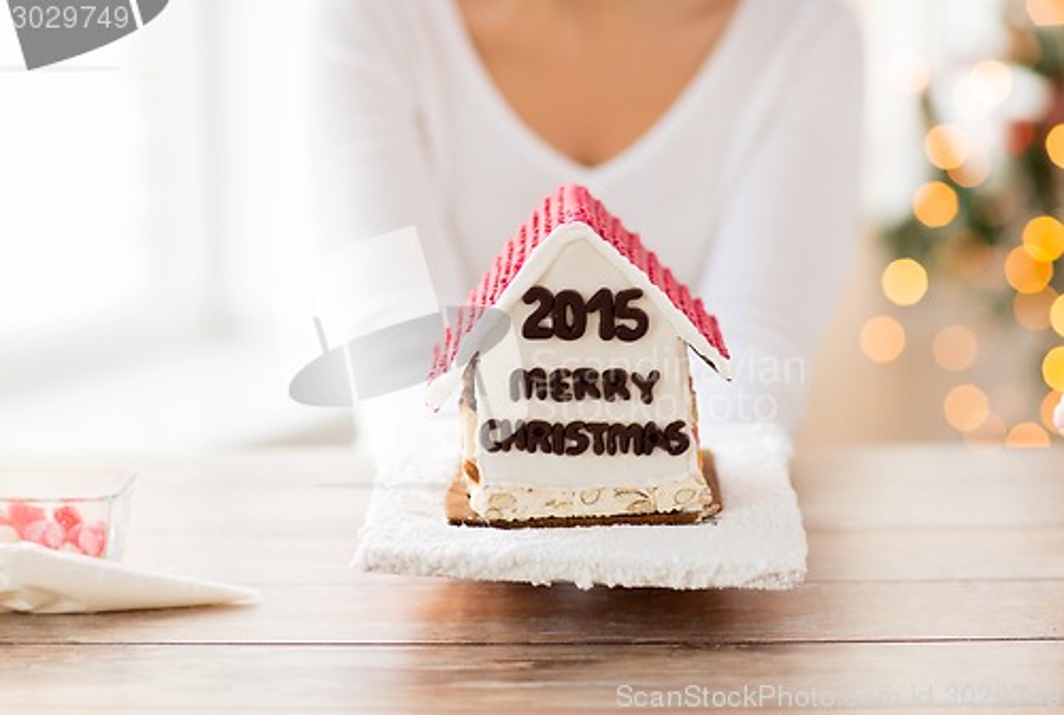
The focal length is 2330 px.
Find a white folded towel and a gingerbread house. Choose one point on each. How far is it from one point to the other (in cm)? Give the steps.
White folded towel: pixel (586, 552), depth ≈ 129.2 cm
Gingerbread house: pixel (577, 381), depth ≈ 131.8 cm
Difference in the image plane ≈ 9.4 cm
Depth difference = 131.8 − 129.2 = 2.6 cm
Distance = √(difference in the image plane² + depth difference²) = √(9.4² + 2.6²) = 9.8 cm
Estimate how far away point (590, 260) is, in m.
1.295
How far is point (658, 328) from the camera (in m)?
1.311
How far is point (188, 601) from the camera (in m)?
1.341
